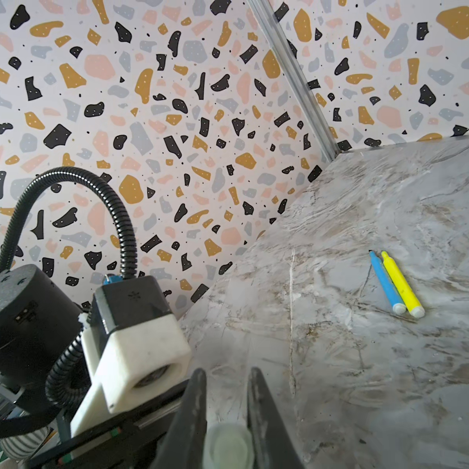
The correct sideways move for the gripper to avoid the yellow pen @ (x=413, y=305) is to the left.
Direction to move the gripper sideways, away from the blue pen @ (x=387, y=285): left.
